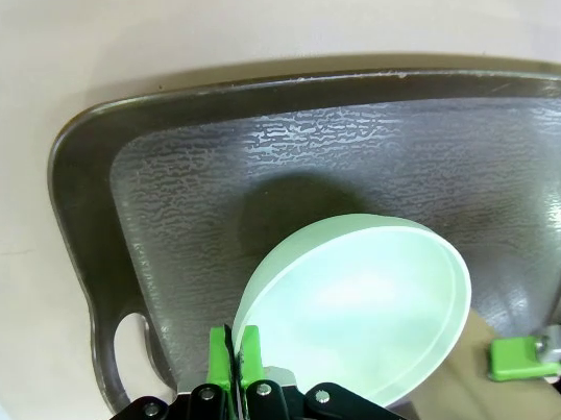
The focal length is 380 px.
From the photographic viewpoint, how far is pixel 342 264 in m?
0.16

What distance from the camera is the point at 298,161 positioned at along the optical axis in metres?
0.17

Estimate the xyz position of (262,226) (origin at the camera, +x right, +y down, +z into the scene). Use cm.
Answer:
(-0.9, 0.8, 17.9)

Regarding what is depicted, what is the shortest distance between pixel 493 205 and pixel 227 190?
164 mm

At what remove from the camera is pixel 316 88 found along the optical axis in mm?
135

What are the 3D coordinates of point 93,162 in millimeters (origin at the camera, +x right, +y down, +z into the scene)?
(-73, -19, 136)

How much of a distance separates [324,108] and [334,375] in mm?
127

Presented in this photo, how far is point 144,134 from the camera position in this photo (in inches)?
5.74

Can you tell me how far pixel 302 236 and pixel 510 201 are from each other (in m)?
0.16

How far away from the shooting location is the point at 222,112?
144 millimetres

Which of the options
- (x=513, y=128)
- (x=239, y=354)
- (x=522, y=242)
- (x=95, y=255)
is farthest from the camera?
(x=522, y=242)

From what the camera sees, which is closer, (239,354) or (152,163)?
(239,354)

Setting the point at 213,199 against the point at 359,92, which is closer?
the point at 359,92

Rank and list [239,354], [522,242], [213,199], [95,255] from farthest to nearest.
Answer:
[522,242] > [213,199] > [95,255] > [239,354]

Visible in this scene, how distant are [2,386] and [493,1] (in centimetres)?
38.4

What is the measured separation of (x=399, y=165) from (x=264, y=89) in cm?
8.7

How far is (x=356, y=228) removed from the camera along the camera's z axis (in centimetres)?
12.6

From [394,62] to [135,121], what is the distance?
0.386 feet

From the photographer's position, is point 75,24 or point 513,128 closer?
point 75,24

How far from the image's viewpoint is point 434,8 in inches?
6.12

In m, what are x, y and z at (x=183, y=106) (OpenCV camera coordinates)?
(-0.035, -0.037, 0.129)

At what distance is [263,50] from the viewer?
0.486ft

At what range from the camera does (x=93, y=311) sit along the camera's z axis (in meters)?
0.15
